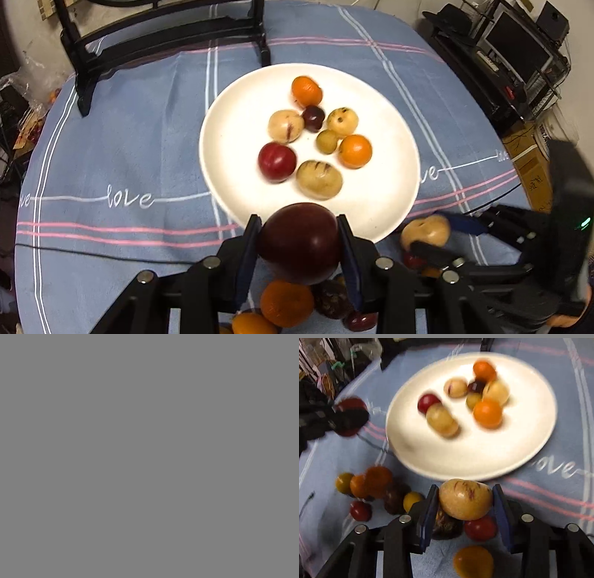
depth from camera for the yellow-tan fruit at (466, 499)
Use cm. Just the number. 10.1
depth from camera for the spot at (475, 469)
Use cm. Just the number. 17.6
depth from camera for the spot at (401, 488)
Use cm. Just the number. 18.2
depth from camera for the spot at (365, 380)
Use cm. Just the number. 42.6
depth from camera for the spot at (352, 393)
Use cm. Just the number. 40.5
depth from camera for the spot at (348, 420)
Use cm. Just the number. 11.6
